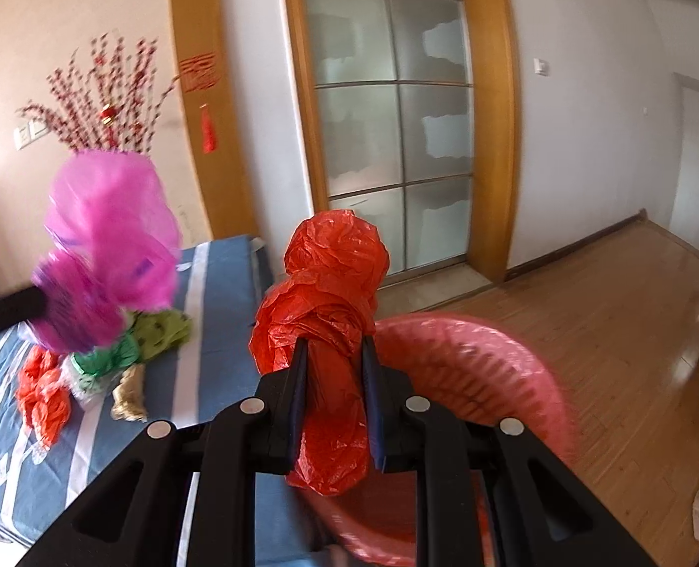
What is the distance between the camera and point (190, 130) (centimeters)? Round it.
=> Roughly 76 centimeters.
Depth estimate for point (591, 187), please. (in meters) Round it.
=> Roughly 1.60 meters.
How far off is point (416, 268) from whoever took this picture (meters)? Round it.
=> Roughly 1.75 meters.
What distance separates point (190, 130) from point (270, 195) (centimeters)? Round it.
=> Roughly 35 centimeters.
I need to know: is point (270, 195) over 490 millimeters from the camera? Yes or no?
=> Yes.
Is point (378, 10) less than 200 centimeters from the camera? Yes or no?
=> Yes.
